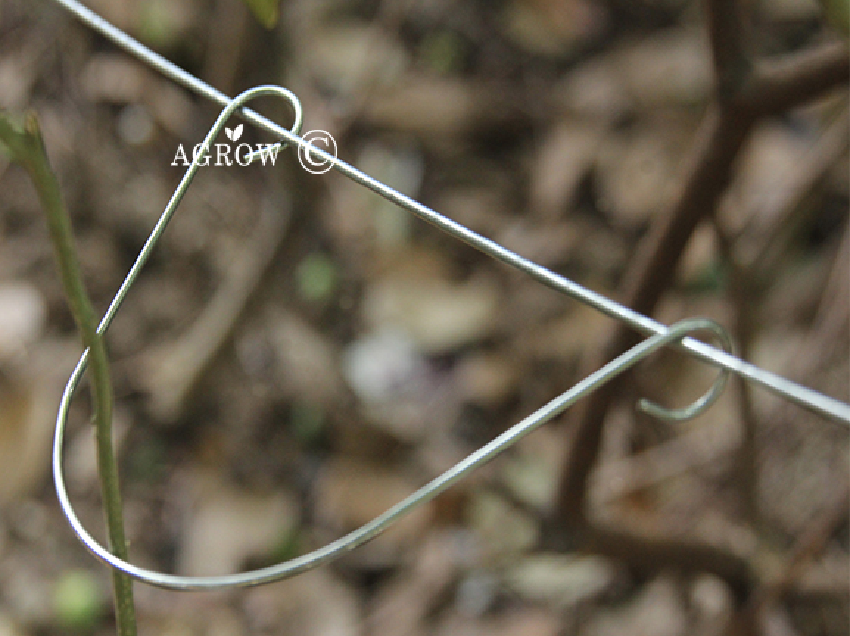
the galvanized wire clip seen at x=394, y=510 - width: 8.3 centimeters.
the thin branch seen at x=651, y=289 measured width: 1.1 centimeters.
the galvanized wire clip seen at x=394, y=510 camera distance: 24.6 centimeters.
